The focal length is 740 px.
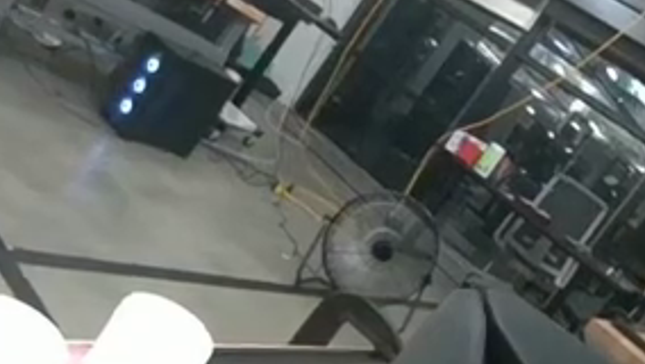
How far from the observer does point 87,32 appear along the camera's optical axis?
384.1 cm

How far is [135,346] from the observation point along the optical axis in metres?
0.306

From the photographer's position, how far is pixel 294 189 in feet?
13.932

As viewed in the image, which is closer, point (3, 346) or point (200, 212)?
point (3, 346)

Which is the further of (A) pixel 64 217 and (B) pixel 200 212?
(B) pixel 200 212

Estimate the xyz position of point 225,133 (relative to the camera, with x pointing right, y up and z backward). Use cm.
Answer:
(-52.9, 27.8, -431.6)

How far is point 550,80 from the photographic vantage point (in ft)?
14.439

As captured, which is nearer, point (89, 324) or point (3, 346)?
point (3, 346)

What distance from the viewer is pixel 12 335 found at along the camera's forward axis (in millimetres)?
232

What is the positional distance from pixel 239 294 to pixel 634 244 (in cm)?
236.9

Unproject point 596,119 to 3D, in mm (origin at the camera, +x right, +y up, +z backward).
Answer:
(1639, 375, -4224)

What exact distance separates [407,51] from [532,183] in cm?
132.1

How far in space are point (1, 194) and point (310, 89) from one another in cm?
301.5

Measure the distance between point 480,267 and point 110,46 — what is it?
2361 millimetres

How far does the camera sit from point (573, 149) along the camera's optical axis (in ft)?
13.968

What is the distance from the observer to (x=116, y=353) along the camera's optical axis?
30.5cm

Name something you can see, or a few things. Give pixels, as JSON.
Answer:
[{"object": "floor fan", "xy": [380, 249]}]

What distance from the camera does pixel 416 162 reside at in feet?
15.597
